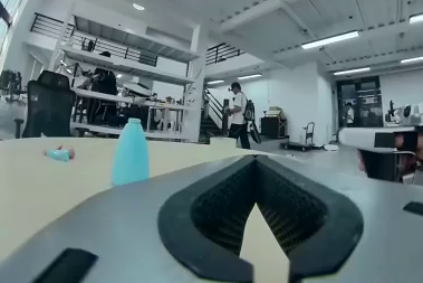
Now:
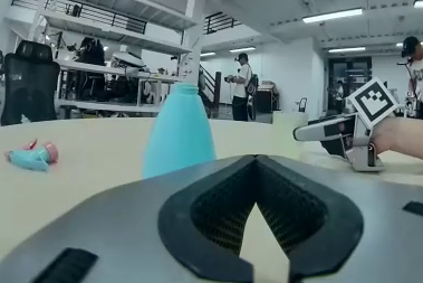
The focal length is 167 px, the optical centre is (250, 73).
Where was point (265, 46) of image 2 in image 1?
[271, 72]
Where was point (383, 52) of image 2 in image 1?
[390, 69]
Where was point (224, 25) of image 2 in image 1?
[232, 53]
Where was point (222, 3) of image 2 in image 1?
[225, 35]
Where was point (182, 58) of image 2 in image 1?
[187, 88]
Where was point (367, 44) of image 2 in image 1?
[372, 64]
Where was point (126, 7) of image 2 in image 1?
[135, 42]
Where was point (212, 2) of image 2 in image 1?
[215, 35]
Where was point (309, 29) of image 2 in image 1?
[311, 54]
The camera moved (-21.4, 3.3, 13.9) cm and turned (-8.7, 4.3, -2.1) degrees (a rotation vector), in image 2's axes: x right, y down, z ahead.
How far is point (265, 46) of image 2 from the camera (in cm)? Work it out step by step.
In image 1: (271, 72)
Lens distortion: small
Corrected for the turn = (271, 72) rotated by (8.7, -4.3, 2.1) degrees = (259, 47)
Shift in x = 259 - 265 = -6 px, too small to triangulate
Estimated depth ≈ 558.4 cm
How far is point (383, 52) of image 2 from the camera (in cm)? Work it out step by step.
In image 1: (390, 69)
Lens distortion: too large to triangulate
Estimated depth ≈ 465.9 cm
